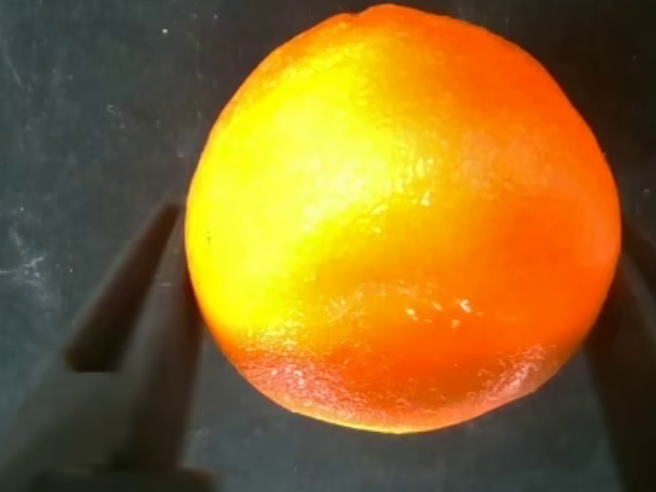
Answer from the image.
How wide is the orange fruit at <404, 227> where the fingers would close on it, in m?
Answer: About 0.066 m
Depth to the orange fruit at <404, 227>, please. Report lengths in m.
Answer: About 0.075 m
